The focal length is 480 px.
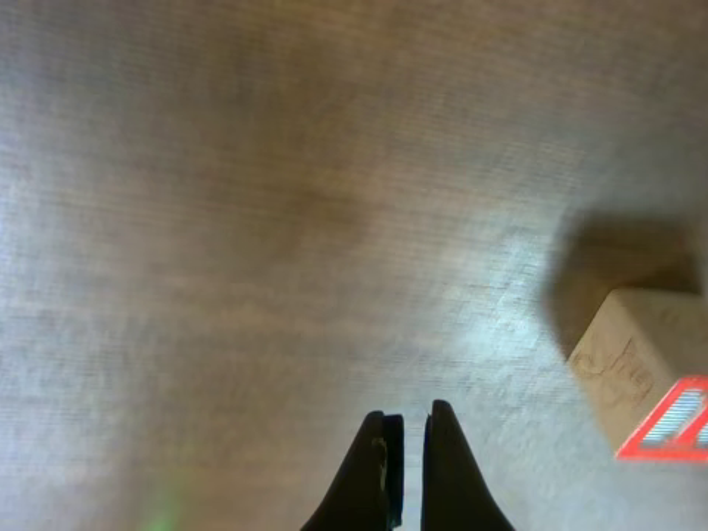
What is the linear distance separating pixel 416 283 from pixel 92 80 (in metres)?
0.076

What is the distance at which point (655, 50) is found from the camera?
8.4cm

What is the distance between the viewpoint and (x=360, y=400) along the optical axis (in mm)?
140

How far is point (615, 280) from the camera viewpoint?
117mm

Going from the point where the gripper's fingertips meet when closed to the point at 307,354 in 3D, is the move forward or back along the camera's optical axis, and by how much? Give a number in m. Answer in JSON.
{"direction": "forward", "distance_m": 0.032}

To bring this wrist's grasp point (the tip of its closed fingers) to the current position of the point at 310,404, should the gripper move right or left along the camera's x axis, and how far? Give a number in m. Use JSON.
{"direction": "left", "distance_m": 0.020}

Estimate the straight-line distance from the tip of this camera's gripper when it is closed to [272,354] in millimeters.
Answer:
44

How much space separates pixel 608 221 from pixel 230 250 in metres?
0.086

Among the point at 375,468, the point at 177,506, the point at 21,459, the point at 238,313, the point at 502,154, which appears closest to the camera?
the point at 375,468

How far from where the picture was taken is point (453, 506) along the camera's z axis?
0.063 meters

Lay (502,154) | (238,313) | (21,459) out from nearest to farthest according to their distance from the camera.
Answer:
(502,154), (238,313), (21,459)

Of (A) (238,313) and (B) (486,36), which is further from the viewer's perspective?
(A) (238,313)

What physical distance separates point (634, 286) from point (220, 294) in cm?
10.4

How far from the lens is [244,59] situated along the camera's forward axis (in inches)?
3.29

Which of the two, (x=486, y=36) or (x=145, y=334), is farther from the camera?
(x=145, y=334)

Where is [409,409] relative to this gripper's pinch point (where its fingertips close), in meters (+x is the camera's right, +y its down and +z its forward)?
(0.009, 0.009, 0.048)

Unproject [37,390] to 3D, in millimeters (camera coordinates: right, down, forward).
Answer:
(-81, 32, 130)

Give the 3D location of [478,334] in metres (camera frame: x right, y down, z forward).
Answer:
(0.033, 0.018, 0.126)

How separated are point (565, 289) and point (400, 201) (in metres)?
0.051

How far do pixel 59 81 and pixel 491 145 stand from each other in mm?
78

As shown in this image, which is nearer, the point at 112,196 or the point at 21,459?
the point at 112,196

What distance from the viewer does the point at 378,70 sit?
0.279ft

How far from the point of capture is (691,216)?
10.6cm

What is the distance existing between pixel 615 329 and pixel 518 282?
0.091 ft

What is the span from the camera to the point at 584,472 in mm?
173

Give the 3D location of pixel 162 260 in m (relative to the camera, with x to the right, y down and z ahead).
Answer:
(-0.041, -0.001, 0.107)

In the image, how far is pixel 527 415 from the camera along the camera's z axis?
14.9 centimetres
